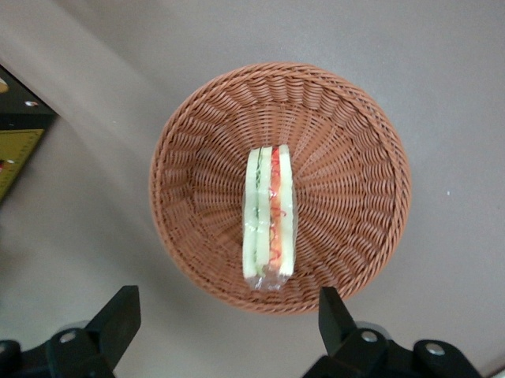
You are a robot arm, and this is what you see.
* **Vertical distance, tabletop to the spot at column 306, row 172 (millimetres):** 18
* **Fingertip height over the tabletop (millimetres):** 244
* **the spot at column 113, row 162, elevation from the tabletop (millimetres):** 0
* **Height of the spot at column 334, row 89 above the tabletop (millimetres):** 56
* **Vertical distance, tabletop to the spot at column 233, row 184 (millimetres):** 16
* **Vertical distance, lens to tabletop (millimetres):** 387
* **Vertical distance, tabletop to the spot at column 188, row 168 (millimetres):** 16
